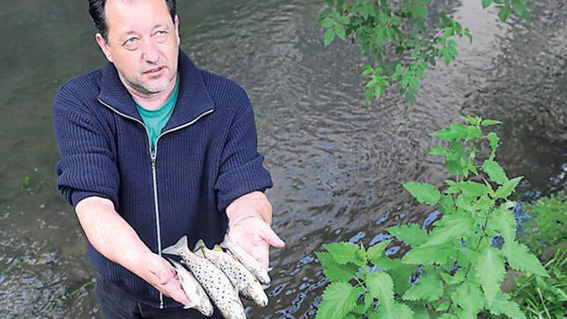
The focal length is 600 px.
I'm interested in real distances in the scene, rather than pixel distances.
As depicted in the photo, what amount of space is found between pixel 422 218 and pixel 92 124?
12.6 ft

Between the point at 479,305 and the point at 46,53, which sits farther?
the point at 46,53

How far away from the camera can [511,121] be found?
22.6 ft

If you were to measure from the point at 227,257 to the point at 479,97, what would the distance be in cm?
590

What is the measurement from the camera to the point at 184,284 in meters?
2.08

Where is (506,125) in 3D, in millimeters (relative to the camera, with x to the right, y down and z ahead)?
(2528, -388, 6828)

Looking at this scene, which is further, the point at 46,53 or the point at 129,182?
the point at 46,53

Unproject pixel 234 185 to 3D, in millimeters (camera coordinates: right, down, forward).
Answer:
(-199, 104, 2422)

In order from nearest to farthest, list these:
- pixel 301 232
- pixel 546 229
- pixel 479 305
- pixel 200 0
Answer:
1. pixel 479 305
2. pixel 546 229
3. pixel 301 232
4. pixel 200 0

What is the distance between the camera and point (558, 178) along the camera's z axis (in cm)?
590

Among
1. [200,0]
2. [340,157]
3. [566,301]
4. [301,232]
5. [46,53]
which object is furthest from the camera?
[200,0]

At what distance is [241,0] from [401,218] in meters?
6.13

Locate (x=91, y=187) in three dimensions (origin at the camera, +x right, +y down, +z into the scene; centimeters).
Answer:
(-69, 10, 216)

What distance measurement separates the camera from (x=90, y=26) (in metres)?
9.62

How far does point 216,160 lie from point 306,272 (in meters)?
2.75

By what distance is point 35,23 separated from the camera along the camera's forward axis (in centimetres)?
973

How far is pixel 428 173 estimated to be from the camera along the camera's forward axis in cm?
609

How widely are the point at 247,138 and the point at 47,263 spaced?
11.3 ft

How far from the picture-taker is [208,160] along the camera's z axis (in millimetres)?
2488

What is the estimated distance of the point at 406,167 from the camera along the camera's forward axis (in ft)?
20.3

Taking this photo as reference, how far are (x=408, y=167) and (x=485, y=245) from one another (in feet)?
12.6

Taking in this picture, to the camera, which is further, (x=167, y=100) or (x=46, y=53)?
(x=46, y=53)

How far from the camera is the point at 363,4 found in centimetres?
439
